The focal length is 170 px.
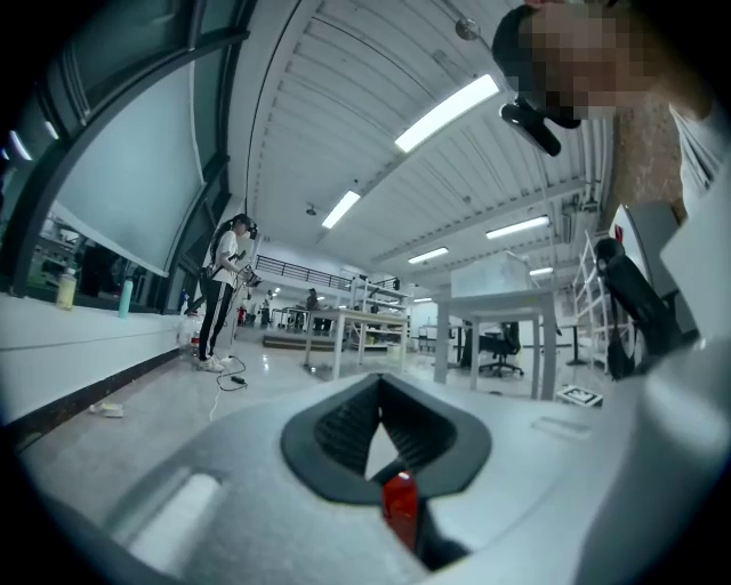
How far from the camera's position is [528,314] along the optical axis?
1.00m

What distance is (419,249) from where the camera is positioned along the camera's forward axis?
4.01 m

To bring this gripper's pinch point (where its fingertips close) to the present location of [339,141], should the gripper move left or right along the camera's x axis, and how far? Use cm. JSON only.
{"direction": "left", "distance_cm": 41.3}

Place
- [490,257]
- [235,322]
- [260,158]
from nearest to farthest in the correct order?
1. [490,257]
2. [260,158]
3. [235,322]

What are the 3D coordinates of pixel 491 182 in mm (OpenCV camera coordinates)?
(1775, -1601, 2011)

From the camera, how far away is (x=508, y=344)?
1.97 m

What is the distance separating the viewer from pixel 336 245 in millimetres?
4353

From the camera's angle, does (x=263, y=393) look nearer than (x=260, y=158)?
Yes

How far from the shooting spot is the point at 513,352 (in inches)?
75.76

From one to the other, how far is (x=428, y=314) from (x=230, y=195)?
17.000 ft

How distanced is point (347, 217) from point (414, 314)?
314.9 cm

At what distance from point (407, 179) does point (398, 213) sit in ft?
2.57

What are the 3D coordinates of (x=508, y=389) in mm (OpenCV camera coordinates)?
(1373, 1002, 1320)

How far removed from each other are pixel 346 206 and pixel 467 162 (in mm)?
1847

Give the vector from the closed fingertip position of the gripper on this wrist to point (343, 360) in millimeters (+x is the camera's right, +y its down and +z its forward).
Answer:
(-477, 1095, 2540)

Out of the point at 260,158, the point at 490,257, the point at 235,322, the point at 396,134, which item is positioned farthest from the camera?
the point at 235,322

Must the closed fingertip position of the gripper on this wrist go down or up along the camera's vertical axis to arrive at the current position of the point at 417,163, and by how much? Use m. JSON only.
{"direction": "up", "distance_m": 1.760}

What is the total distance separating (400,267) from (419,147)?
3440 millimetres

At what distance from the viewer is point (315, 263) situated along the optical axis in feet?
17.18

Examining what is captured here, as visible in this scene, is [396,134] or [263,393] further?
[396,134]

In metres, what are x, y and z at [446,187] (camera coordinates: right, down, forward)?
(1.140, -1.577, 2.321)

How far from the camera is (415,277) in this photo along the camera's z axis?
495.9cm

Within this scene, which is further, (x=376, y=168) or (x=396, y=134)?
(x=376, y=168)

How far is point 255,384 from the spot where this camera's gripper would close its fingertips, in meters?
1.53

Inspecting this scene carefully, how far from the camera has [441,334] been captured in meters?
0.81

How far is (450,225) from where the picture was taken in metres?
3.19

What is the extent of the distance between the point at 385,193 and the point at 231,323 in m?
3.12
